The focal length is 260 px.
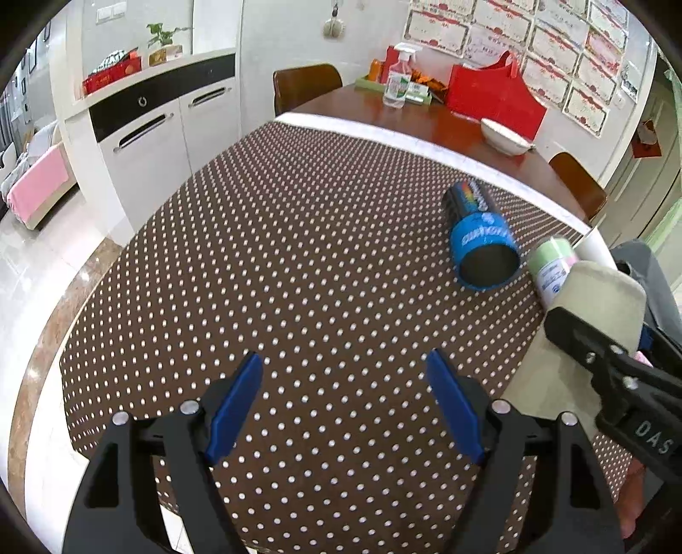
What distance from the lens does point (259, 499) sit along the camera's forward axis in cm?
11.9

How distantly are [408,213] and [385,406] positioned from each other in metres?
0.223

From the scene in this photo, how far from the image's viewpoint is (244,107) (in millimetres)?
1192

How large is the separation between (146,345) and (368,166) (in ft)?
1.170

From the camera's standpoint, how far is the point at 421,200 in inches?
12.89

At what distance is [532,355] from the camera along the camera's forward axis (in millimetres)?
126

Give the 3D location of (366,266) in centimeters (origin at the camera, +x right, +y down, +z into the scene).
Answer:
(2.2, -1.8, 24.3)

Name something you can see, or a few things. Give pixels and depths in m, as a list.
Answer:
- dotted tablecloth (298, 255): 0.240 m

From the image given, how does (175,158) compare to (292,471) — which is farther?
(175,158)

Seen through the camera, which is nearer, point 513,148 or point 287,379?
point 287,379

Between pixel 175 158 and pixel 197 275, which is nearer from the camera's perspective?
pixel 197 275

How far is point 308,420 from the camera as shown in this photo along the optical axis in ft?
0.518

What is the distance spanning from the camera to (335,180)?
1.057 feet

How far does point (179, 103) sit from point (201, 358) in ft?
3.968

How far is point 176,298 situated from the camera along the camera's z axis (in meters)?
0.194

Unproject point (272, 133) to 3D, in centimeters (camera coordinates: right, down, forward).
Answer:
(-12.6, -27.2, 39.9)

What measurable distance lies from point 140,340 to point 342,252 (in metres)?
0.201

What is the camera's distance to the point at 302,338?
19.4 centimetres
